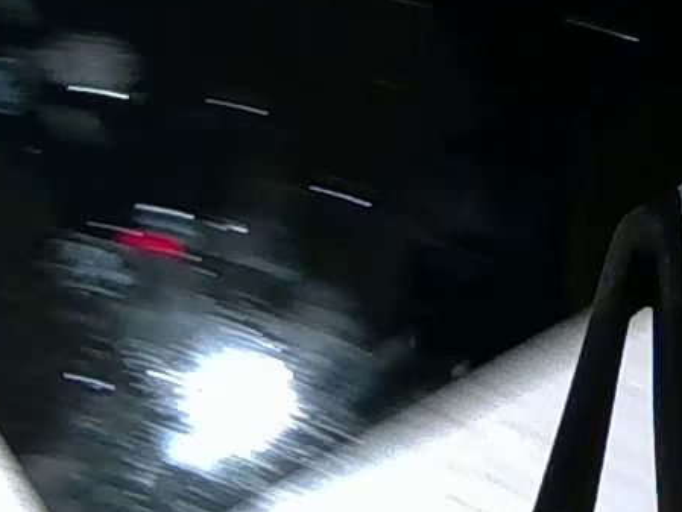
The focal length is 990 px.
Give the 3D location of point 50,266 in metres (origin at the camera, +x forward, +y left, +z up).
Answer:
(0.258, 0.066, -0.003)

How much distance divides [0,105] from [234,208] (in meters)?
0.06

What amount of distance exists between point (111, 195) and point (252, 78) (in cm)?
4.4

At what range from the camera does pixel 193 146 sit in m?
0.25

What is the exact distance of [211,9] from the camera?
246 mm

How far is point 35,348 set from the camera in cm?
26.1

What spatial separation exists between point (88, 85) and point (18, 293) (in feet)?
0.17

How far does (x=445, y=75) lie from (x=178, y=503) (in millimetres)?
125

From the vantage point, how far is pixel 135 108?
25.1cm

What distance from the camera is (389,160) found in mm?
243

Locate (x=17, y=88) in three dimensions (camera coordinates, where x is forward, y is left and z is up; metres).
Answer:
(0.255, 0.072, 0.039)

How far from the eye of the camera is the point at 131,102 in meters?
0.25

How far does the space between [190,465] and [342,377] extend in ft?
0.14

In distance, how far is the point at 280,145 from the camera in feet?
0.81

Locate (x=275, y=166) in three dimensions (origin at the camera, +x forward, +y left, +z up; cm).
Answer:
(24.8, 1.4, 2.1)

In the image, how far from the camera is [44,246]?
258 mm

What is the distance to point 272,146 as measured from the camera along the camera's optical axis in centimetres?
24.7

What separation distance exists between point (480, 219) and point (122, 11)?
0.314 ft
